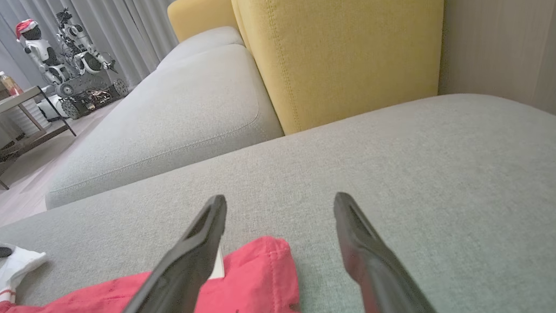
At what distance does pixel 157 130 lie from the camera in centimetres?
61.0

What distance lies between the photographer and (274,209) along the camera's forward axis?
24.3 cm

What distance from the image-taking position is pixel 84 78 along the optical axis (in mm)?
2868

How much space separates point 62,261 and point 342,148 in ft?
1.071

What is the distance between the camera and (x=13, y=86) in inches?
72.66

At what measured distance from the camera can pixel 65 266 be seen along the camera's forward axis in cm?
25.3

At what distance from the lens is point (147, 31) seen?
10.708ft

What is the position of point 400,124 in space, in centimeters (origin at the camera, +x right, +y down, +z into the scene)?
(15.1, -3.9, 33.3)

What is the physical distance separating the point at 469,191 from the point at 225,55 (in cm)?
114.8

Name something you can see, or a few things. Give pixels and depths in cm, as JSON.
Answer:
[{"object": "grey sofa seat", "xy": [443, 181], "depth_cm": 22.6}, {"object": "yellow back cushion", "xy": [341, 46], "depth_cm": 45.0}, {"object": "red jersey", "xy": [254, 300], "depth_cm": 15.2}]

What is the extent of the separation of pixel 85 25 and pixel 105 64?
63.0cm

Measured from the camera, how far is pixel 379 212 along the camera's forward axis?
0.213 metres

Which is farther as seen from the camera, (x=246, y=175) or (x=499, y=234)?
(x=246, y=175)

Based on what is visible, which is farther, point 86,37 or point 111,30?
point 111,30

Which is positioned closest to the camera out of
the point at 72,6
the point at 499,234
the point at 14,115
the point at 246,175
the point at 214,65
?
the point at 499,234

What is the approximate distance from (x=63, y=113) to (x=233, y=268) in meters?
3.496

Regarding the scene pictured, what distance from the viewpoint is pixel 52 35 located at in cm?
309.7

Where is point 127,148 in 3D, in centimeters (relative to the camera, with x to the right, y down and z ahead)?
(-33.1, -1.8, 58.6)
